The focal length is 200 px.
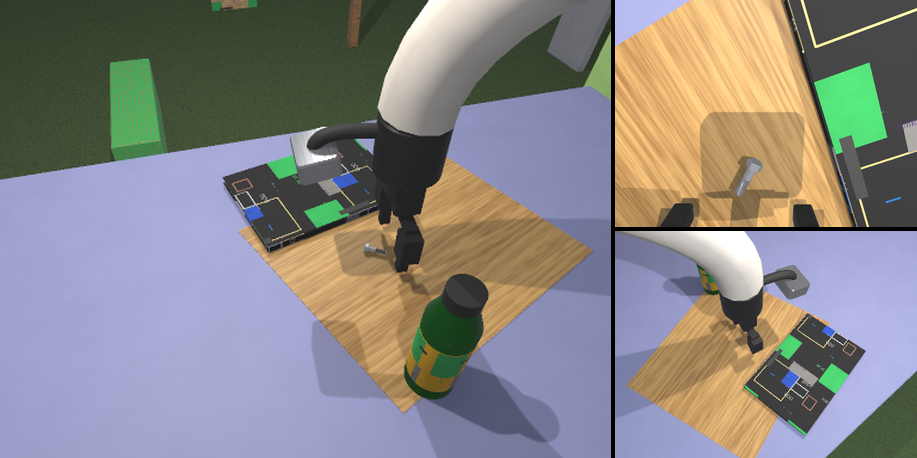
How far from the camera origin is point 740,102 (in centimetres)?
12.3

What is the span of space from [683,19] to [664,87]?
41mm

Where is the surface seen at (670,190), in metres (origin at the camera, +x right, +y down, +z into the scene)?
(-0.064, 0.052, 0.135)

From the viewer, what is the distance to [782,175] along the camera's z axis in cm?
13.3

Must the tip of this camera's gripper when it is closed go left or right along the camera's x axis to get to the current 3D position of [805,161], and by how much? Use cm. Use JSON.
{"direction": "right", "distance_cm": 3.9}

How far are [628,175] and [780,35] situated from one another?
0.132 meters

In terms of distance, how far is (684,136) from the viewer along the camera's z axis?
0.417 feet

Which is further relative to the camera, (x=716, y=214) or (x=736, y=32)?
(x=716, y=214)

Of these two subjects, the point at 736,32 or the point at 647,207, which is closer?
the point at 736,32

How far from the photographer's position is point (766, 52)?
0.382 ft

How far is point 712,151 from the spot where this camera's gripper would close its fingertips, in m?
0.042

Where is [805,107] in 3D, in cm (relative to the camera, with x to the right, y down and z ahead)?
(2.5, -0.4, 12.4)

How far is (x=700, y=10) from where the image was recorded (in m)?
0.111

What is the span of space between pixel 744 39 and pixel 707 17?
0.077 feet

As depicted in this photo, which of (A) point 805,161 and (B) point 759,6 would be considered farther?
(A) point 805,161

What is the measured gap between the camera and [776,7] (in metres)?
0.111

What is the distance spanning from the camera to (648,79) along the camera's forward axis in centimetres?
11.9

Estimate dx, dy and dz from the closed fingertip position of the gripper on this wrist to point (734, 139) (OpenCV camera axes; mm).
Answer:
(-6, -43, 5)

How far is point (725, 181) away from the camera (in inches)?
5.28

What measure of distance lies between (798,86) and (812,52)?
0.071 feet

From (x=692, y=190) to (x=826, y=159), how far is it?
9.2 cm

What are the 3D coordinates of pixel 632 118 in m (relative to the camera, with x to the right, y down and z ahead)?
(-0.083, 0.003, 0.124)

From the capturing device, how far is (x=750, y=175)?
0.125 meters

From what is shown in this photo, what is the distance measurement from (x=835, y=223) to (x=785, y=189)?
0.045 metres
